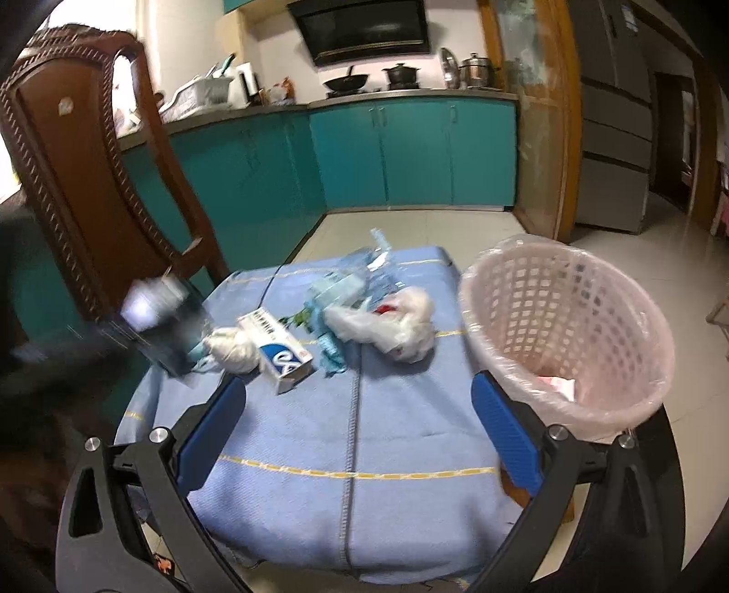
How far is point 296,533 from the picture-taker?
15.7 centimetres

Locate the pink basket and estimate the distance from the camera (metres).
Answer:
(570,337), 0.357 metres

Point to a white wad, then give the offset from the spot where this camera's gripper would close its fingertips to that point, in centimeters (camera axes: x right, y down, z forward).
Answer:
[235,349], offset (-13.8, 2.0, 15.4)

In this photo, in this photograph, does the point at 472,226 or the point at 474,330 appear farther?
the point at 472,226

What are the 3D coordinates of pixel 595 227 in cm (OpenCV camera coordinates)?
(158.0, -46.5, 135.6)

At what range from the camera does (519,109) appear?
1205mm

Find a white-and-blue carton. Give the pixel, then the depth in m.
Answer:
[283,351], 0.296 m

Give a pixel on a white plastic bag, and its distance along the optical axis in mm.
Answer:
(387, 326), 252 mm

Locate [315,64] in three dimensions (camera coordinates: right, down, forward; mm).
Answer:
(-346, -1789, 1597)

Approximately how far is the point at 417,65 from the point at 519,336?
2042mm

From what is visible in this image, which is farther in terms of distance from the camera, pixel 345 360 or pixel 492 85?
pixel 492 85

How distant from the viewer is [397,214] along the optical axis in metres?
1.761

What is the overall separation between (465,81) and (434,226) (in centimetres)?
107.1

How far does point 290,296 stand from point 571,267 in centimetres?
42.6

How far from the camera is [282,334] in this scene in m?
0.320

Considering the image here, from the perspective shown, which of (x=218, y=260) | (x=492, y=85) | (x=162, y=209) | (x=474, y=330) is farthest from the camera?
(x=492, y=85)

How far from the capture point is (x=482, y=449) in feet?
0.620

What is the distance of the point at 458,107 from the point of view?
4.280 ft

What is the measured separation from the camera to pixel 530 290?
36.8 cm

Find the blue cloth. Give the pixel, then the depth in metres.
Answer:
[346,429], 0.233 metres

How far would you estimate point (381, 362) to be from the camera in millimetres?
286
